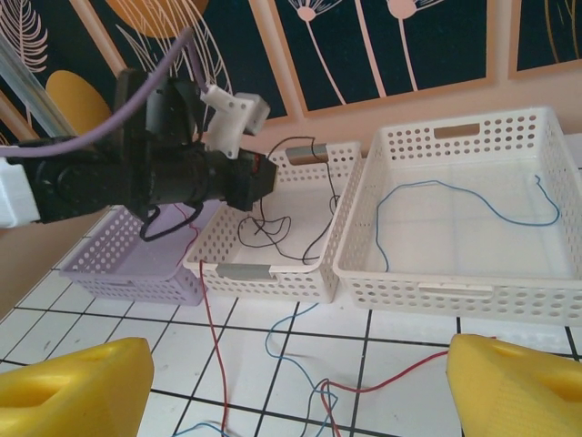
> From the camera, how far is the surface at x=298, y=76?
655 mm
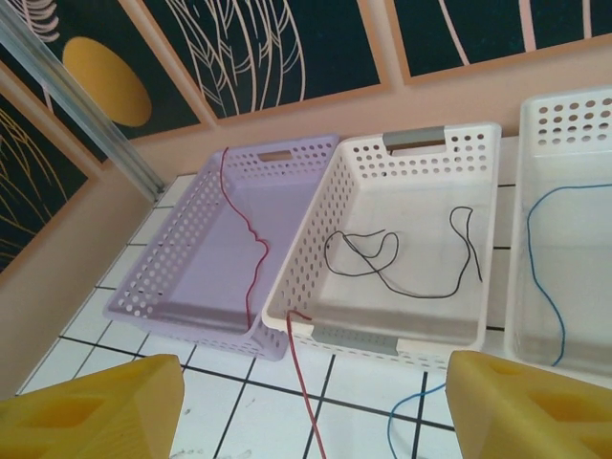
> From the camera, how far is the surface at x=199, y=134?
734 mm
